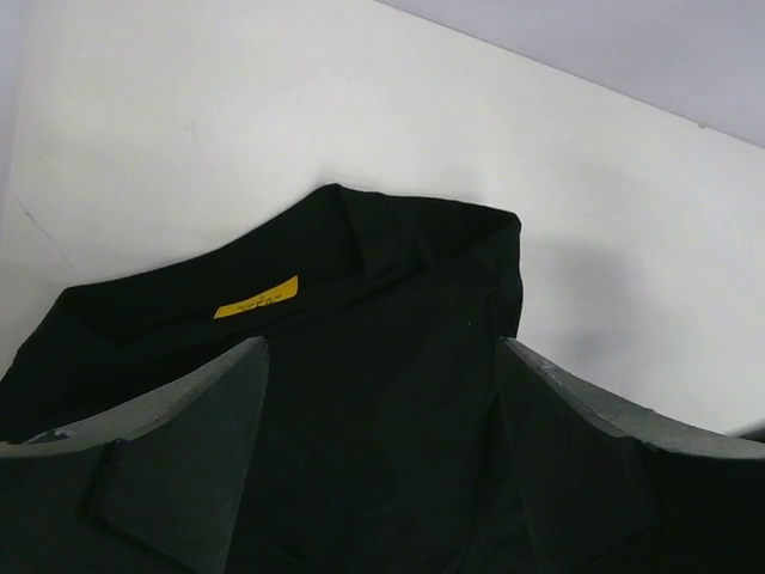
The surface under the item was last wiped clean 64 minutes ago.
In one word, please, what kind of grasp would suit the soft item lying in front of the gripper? Pinch
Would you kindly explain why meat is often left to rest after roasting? Resting lets the juices settle back through the meat, so less is lost when it is carved.
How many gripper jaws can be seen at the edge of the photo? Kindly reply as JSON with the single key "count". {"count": 2}
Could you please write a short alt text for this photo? A piece of black fabric with a small yellow label lies on a white surface in front of a robot gripper.
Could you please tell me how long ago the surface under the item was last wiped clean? 64 minutes ago
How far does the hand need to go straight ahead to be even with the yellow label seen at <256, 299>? 7.8 cm
